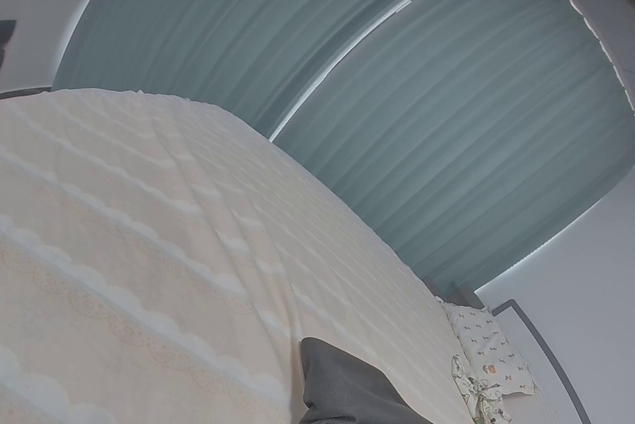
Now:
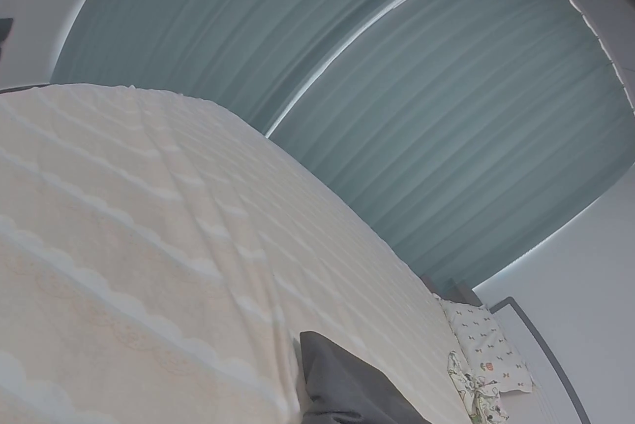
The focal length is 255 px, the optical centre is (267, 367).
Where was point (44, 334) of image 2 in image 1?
[82, 355]
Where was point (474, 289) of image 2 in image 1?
[476, 291]
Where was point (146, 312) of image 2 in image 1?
[179, 331]
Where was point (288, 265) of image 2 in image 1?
[303, 276]
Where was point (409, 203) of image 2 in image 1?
[412, 206]
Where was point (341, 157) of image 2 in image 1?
[344, 161]
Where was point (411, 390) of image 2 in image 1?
[419, 397]
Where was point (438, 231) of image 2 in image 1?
[440, 234]
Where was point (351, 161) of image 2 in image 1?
[355, 165]
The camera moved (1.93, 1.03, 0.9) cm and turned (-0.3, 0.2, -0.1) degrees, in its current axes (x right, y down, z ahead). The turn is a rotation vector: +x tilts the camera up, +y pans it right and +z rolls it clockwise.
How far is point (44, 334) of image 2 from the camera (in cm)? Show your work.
In image 1: (82, 355)
Lens distortion: too large to triangulate
Depth: about 10.5 cm
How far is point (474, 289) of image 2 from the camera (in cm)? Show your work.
In image 1: (476, 291)
Lens distortion: too large to triangulate
Depth: about 157.3 cm
